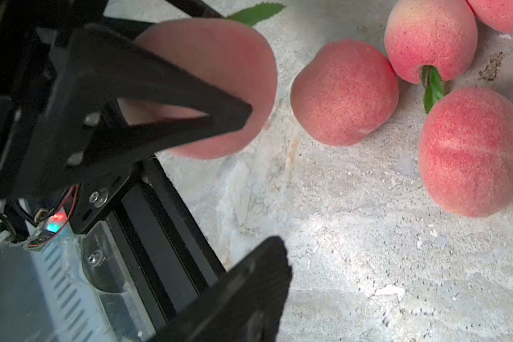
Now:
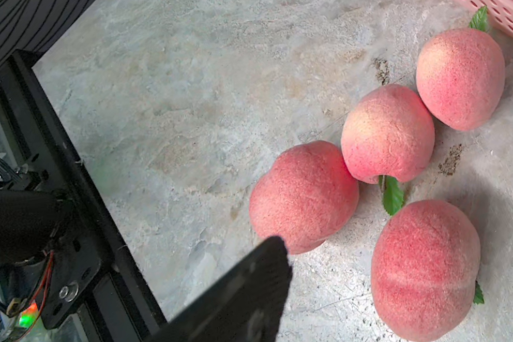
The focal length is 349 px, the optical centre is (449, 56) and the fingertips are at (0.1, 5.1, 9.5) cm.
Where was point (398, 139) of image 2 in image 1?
[447, 25]
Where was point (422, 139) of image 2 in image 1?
[468, 31]
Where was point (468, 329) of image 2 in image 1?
out of view
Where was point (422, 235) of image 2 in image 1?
[475, 105]
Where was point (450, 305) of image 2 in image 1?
[504, 173]
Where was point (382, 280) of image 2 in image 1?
[434, 148]
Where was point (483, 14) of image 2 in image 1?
out of view
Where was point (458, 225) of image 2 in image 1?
[509, 105]
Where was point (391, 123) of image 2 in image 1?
[440, 9]
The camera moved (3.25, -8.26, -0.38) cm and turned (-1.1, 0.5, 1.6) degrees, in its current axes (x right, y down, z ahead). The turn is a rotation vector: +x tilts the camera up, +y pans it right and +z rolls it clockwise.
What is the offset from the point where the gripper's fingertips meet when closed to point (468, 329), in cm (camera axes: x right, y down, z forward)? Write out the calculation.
Match in image 1: out of view, so can't triangulate
Depth ≈ 25.6 cm
Right of the camera ≈ 1.4 cm
Down from the camera ≈ 18.8 cm
Offset = (right, down, depth) - fingertips = (1.4, 18.8, 25.6) - (0.1, 5.1, 9.5) = (1.3, 13.7, 16.1) cm
Between the fingers? no
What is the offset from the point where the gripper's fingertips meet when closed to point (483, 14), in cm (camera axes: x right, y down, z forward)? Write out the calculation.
Match in image 1: out of view, so can't triangulate
Depth ≈ 31.0 cm
Right of the camera ≈ 3.0 cm
Down from the camera ≈ -3.4 cm
Offset = (right, down, depth) - fingertips = (3.0, -3.4, 31.0) - (0.1, 5.1, 9.5) = (2.9, -8.5, 21.5) cm
Between the fingers? no
